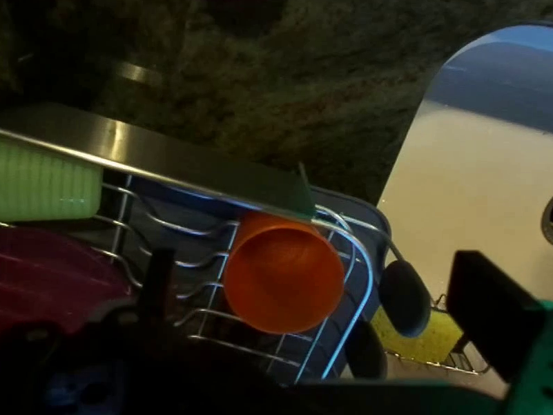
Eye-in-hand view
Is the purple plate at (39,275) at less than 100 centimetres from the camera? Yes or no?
Yes
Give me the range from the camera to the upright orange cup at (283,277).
Approx. 36.5 centimetres
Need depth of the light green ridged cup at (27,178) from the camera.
Approx. 30.8 centimetres
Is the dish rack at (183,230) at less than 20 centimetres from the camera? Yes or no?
No
